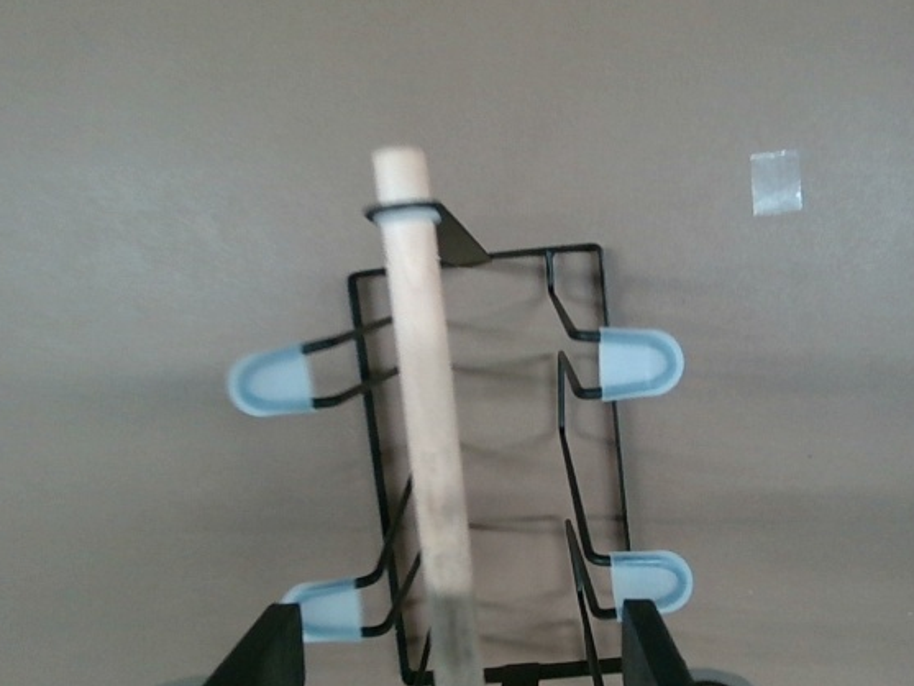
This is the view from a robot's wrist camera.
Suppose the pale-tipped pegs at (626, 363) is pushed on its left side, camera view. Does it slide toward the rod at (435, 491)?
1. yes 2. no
2

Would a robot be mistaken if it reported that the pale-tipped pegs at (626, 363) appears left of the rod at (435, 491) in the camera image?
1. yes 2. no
1

